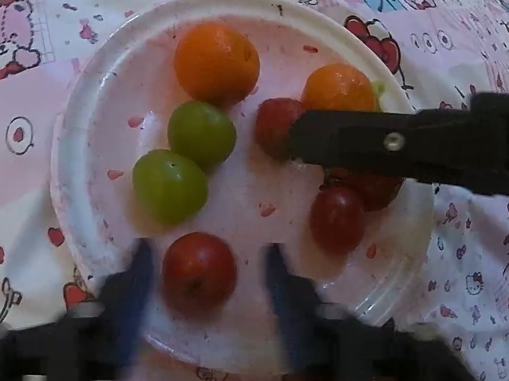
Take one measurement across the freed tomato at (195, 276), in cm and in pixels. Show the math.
Actual size ≈ 2.5 cm
Edge pixels: (161, 273), (236, 280)
Size in the image = √((236 - 161)² + (280 - 273)²) = 75 px
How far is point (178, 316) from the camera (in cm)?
12.0
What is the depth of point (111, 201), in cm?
13.6
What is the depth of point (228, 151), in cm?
14.8
